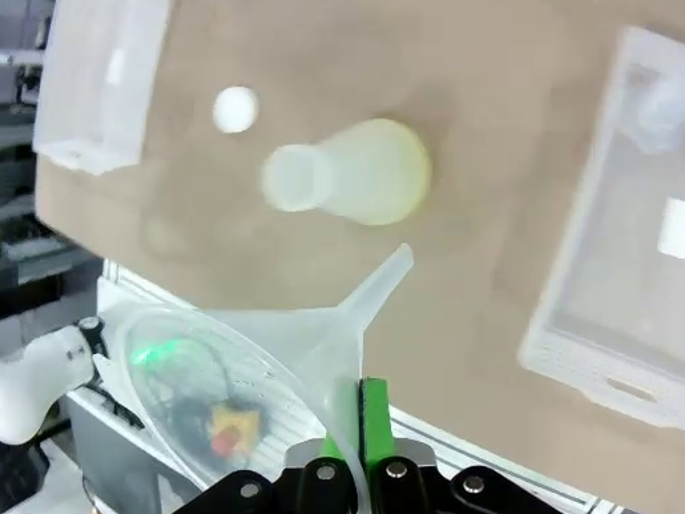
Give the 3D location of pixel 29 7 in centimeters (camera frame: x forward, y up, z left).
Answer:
(210.7, 146.8, 178.7)

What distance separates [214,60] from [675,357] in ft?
1.987

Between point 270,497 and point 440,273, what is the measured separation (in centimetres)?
39.8

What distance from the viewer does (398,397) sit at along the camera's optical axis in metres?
0.516

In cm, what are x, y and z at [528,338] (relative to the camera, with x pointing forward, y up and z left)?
(38.9, -6.9, -16.0)

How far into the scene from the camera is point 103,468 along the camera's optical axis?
1.026m

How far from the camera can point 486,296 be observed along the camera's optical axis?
455 mm

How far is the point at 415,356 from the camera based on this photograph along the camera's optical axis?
500 mm

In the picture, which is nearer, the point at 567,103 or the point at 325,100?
the point at 567,103

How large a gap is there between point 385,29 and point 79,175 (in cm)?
56.1

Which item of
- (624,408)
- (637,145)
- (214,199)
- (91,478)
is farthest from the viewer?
(91,478)

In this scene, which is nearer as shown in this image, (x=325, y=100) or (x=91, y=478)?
(x=325, y=100)

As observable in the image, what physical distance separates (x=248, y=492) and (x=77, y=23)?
78.6 centimetres

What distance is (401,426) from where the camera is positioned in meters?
0.679

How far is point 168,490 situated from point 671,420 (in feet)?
3.108

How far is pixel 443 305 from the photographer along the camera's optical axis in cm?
47.7

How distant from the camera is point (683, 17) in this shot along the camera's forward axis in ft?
1.045

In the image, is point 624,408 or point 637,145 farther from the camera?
point 637,145

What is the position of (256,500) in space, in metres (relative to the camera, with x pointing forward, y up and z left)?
(0.092, -0.051, 0.018)

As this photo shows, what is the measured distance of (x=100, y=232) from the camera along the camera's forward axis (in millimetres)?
717

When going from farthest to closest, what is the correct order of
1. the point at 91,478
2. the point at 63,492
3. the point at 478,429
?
the point at 63,492, the point at 91,478, the point at 478,429

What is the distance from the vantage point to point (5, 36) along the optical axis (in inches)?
88.14

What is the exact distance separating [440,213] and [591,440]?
27.8cm
